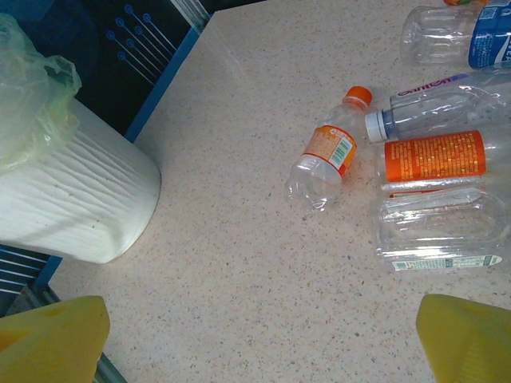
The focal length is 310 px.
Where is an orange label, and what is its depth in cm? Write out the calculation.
Position in the image: (448, 155)
Edges: (432, 137), (437, 178)
Apparent size = sqrt((437 - 432)^2 + (178 - 137)^2) = 41 px
Actual size ≈ 3.7 cm
Distance from the camera = focal length * actual size / apparent size = 310 * 3.7 / 41 = 28.0 cm
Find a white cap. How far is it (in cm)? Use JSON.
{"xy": [375, 127], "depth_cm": 33.2}
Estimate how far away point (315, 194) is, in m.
0.324
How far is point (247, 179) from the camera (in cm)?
44.7
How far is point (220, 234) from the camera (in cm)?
42.8
